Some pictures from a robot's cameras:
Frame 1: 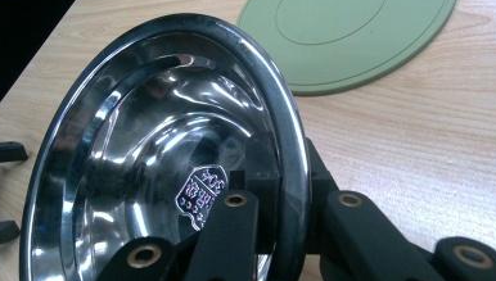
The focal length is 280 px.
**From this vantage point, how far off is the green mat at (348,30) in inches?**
about 7.4 inches

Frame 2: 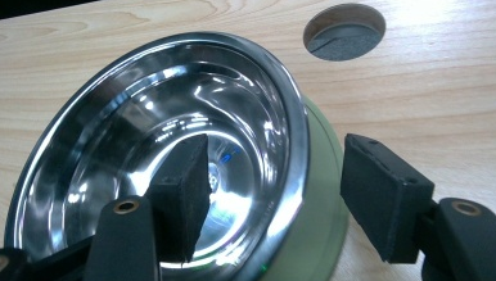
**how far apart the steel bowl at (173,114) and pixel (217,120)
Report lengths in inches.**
about 1.1 inches

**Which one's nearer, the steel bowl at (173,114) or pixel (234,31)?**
the steel bowl at (173,114)

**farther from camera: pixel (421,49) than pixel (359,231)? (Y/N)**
Y

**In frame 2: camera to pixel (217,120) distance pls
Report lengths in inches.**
about 6.2 inches

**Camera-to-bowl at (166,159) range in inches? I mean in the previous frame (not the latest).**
about 5.7 inches

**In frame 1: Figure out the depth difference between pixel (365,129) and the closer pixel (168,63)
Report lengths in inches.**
about 1.3 inches

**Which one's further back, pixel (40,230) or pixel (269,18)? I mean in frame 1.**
pixel (269,18)

